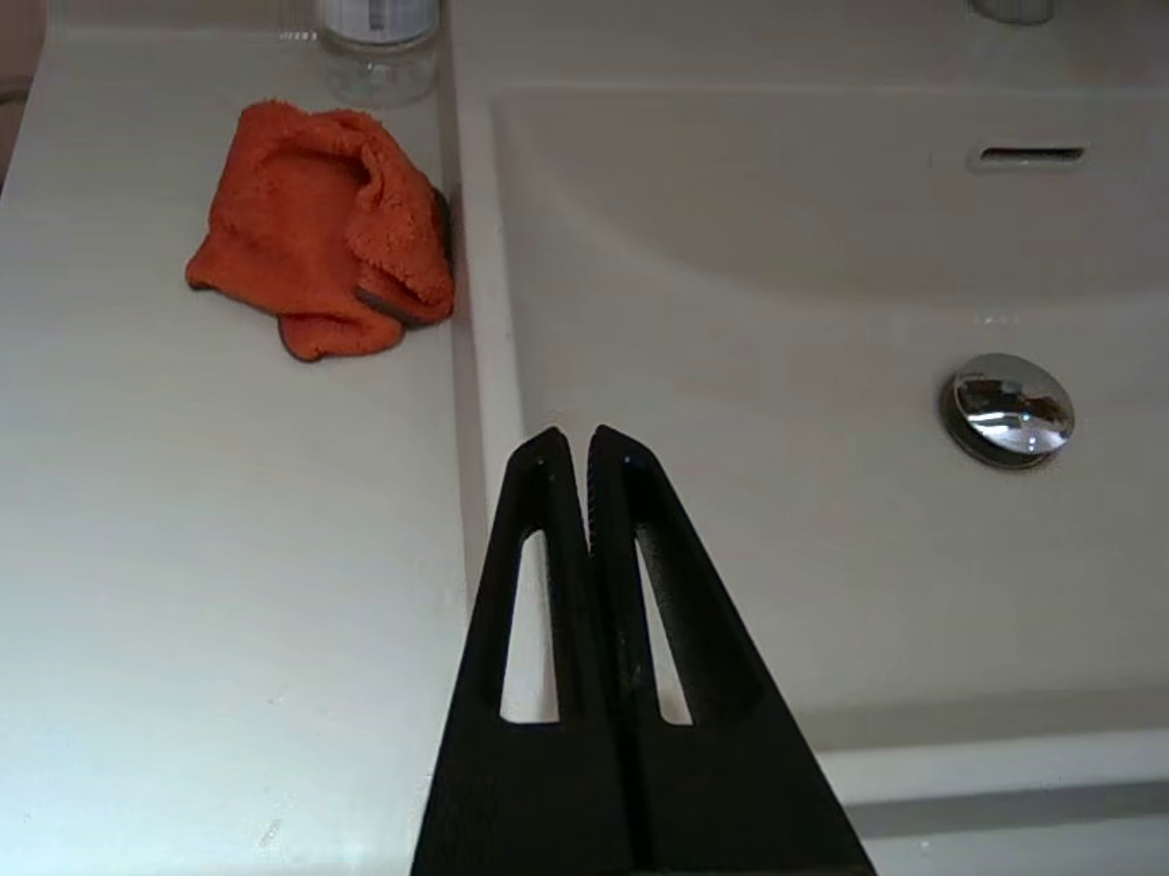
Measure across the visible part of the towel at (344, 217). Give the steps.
True size ≈ 10.6 cm
Endpoints: (295, 356), (378, 122)
Apparent size = sqrt((378 - 295)^2 + (356 - 122)^2) = 248 px
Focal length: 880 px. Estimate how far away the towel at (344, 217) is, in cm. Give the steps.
Distance from the camera = focal length * true size / apparent size = 880 * 10.6 / 248 = 37.6 cm
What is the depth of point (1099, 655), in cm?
39.5
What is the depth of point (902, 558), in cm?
41.3
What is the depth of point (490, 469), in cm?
29.9
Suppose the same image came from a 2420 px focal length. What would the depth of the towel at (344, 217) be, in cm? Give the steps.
Distance from the camera = focal length * true size / apparent size = 2420 * 10.6 / 248 = 103.4 cm
